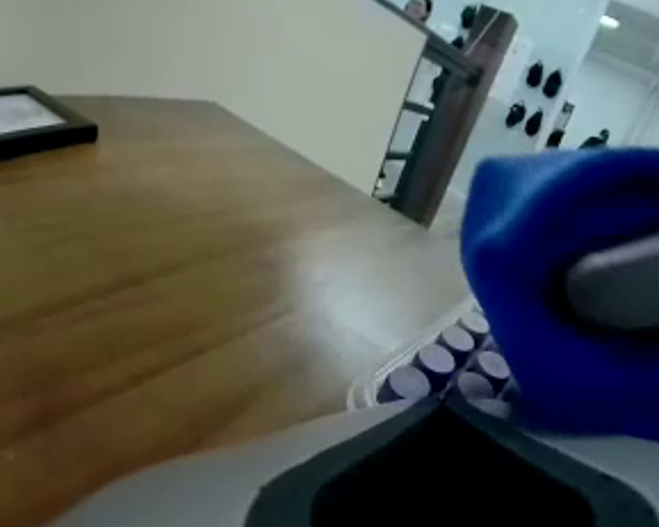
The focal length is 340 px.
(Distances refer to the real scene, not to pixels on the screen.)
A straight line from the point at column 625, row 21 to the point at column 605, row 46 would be 0.687m long.
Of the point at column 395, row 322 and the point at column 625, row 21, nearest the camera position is the point at column 395, row 322.
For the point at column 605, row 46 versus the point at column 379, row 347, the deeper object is the point at column 605, row 46.
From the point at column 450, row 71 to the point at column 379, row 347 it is 1.207m.
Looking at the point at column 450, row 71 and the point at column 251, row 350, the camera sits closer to the point at column 251, row 350.
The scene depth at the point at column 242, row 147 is 0.378m.
